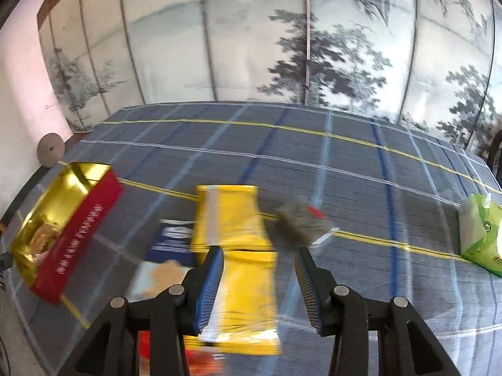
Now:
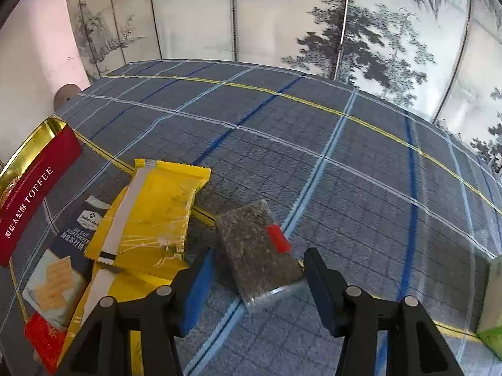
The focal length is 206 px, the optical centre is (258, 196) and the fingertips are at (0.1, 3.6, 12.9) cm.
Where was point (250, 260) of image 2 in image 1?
[307, 225]
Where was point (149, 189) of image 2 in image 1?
[222, 203]
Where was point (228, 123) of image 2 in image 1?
[249, 153]
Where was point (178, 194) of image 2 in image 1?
[244, 203]
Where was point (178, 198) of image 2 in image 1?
[246, 205]
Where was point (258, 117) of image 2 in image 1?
[269, 146]
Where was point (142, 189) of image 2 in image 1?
[218, 203]
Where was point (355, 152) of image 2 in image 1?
[341, 159]
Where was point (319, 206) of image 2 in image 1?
[329, 196]
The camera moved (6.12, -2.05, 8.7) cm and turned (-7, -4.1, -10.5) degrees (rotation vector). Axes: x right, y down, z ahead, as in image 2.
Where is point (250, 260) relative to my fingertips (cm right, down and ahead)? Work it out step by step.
Same point in image 1: (307, 225)
Lens distortion: small
With the camera's turn undone = (307, 225) rotated by (7, 4.1, 10.5) degrees = (318, 210)
Parallax in x = 318 − 250 = 68 px
Pixels from centre = 318 − 258 = 60 px
Depth = (focal length × move right − pixels from centre × move ahead) ÷ parallax = (206 × 6.12 − 60 × 8.7) ÷ 68 = (1260.72 − 522) ÷ 68 = 738.72 ÷ 68 = 10.9 cm
Right of the camera = (x − centre x) × depth ÷ focal length = (250 − 258) × 10.9 ÷ 206 = -0.4 cm
Down from the camera = (y − centre y) × depth ÷ focal length = (260 − 196) × 10.9 ÷ 206 = 3.4 cm
From the fingertips = (right, down, depth) − fingertips = (-0.4, 3.4, 10.9) − (0.1, 3.6, 12.9) = (-0.5, -0.2, -2.0) cm
Between the fingers? yes
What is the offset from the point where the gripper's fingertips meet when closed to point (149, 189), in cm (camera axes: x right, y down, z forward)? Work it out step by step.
Same point in image 1: (222, 203)
Lens distortion: too large to triangulate
Depth by eye ≈ 13.8 cm
Right of the camera ≈ -8.1 cm
Down from the camera ≈ -0.6 cm
From the fingertips = (right, down, depth) − fingertips = (-8.1, -0.6, 13.8) − (0.1, 3.6, 12.9) = (-8.2, -4.2, 0.9) cm
Between the fingers? no
